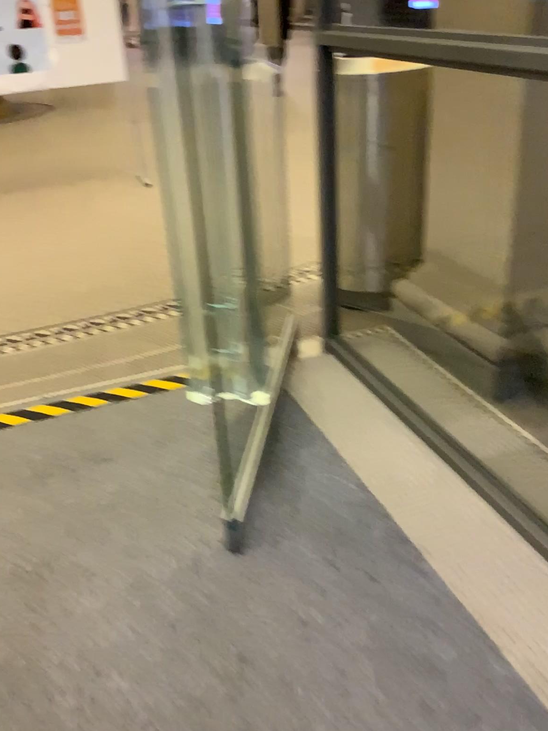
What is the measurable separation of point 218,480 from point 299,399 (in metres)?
0.54

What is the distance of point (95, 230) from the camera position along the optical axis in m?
4.66

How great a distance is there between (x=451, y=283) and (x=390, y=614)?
55.9 inches

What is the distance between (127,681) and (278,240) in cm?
197

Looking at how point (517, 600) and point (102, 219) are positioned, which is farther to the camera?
point (102, 219)

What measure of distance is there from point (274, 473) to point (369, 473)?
11.1 inches

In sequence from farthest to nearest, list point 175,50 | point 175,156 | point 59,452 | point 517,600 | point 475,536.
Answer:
point 59,452 > point 475,536 > point 517,600 > point 175,156 > point 175,50

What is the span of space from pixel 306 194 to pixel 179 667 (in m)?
1.98

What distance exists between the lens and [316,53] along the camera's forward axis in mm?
2512

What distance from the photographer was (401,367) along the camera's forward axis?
9.21 feet

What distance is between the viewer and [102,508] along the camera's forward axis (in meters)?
2.15

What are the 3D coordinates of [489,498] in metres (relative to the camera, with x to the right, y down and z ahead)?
(0.59, 0.36, 2.07)

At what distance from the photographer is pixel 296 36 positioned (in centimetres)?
263

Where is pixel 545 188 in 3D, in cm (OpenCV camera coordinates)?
(86, -56, 238)

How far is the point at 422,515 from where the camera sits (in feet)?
6.68

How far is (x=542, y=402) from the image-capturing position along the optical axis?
2.54 m

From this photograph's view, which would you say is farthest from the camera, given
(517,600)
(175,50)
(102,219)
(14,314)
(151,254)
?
(102,219)

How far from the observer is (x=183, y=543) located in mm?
1989

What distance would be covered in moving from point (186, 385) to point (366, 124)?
4.14 ft

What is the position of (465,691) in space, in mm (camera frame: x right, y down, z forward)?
(386, 660, 1530)

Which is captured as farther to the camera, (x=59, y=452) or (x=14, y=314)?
(x=14, y=314)

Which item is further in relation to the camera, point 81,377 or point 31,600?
point 81,377

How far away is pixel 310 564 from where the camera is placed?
1.89 metres
